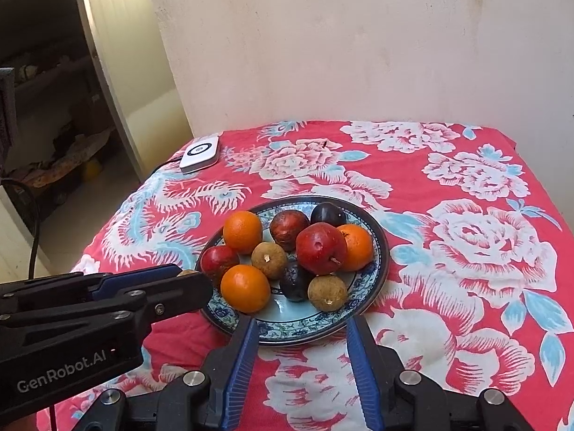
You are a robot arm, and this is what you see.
As the camera sees it, on which side, left or right, is the bruised red fruit seen at x=320, y=244 free to be touched without a sideways swipe also catching the red apple seen at x=216, y=259?
Answer:
right
To decrease the gap between the brown fruit seen at x=328, y=290 and the red apple seen at x=216, y=259 by moving only the brown fruit seen at x=328, y=290, do I sweep it left or right in the image?
Answer:
left
